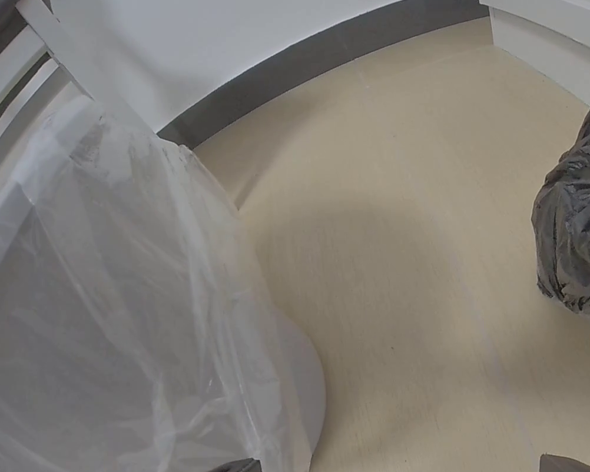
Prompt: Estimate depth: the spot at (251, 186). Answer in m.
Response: 0.535 metres.

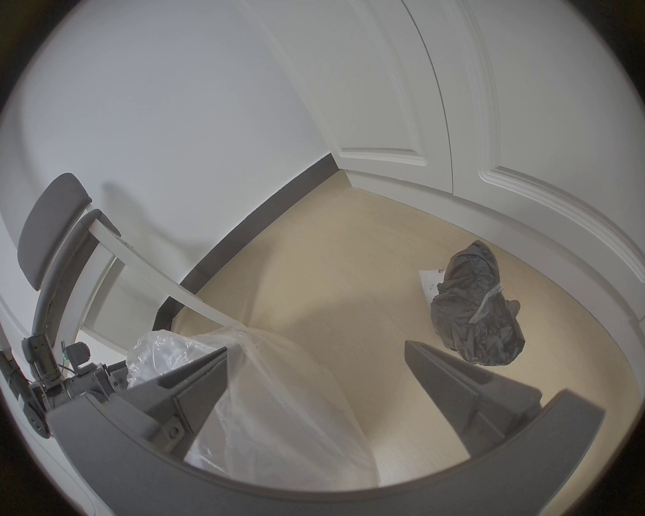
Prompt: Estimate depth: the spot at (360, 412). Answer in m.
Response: 0.205 metres.

